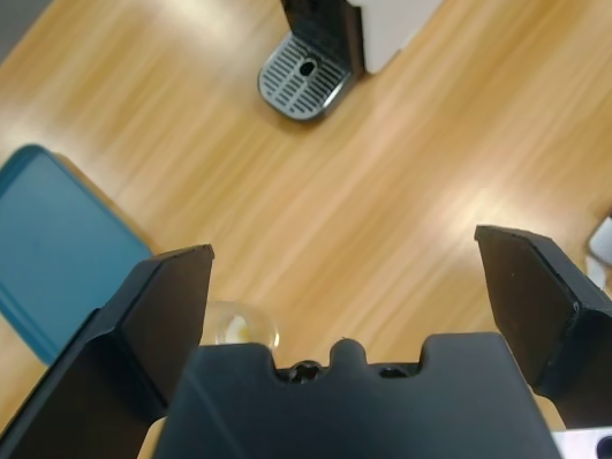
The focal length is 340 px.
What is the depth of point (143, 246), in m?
0.370
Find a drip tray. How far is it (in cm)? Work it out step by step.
Pixel: (302, 83)
Opposite edges: (268, 60), (334, 104)
Span in the image = √((334 − 268)² + (104 − 60)²) = 79 px
Real span ≈ 8.5 cm
Distance = focal length × real span ÷ span in the image = 340 × 8.5 ÷ 79 = 36.6 cm
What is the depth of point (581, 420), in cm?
8.0
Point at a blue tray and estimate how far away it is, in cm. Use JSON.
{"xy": [57, 251], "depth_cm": 38.5}
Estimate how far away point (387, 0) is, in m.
0.288
